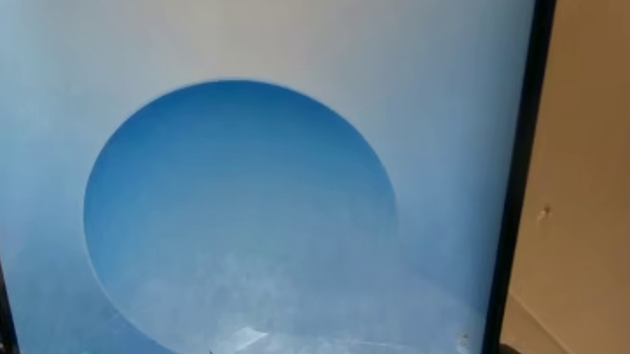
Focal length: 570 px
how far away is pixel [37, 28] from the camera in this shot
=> About 6.9 cm
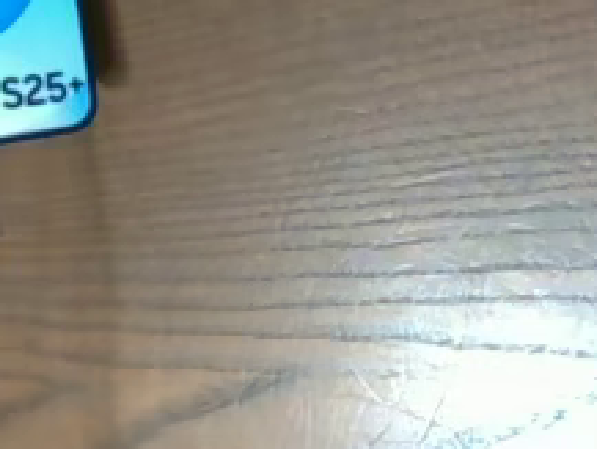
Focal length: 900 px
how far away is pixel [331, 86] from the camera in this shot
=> About 24.4 cm
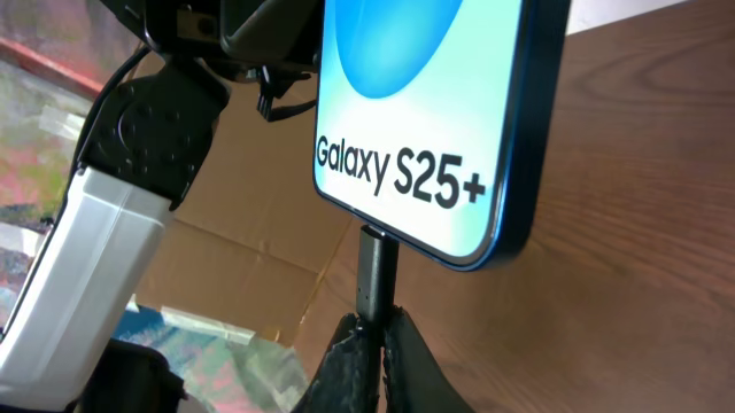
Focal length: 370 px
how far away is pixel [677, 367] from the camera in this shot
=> About 31.6 cm
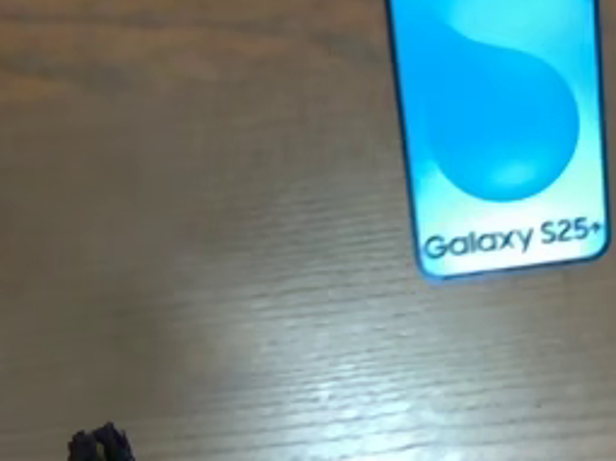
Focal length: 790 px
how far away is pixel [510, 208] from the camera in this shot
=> About 28.4 cm
